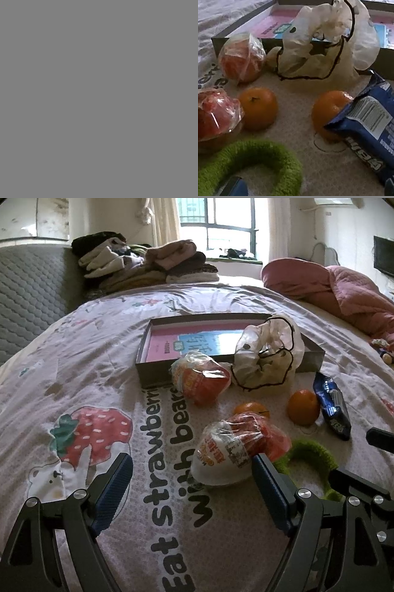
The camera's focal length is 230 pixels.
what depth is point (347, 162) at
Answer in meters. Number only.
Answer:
0.17
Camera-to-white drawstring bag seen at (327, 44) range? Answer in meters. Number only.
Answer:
0.23
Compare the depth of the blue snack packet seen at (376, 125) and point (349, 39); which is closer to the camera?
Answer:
blue snack packet seen at (376, 125)
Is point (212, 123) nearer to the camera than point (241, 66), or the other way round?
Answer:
point (212, 123)
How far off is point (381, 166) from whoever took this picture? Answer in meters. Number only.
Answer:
0.15
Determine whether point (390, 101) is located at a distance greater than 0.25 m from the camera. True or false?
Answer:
false
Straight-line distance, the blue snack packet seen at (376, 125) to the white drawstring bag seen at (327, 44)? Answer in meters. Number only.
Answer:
0.11
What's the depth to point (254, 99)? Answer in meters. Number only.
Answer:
0.20
